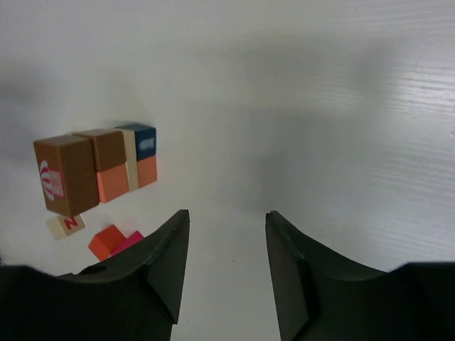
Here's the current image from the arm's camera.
<question>Would a 30 centimeters advance of the TCP along its approach vector fall short of the pale wood block near (62, 226)? Format: JSON</question>
<answer>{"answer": false}</answer>
<question>Which way should the end effector shift to line up with the dark brown block near (65, 159), left or right? Format: JSON</question>
<answer>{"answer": "left"}</answer>
<question>Where is the pale wood block near (62, 226) left-right relative to the gripper fingers, and how far in cm? Format: JSON Positive means right.</question>
<answer>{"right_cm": -22.0}</answer>
<question>In gripper-forward terms, how far away is the dark brown block near (65, 159) from the tips in cm? Format: JSON</question>
<answer>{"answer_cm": 6.3}</answer>
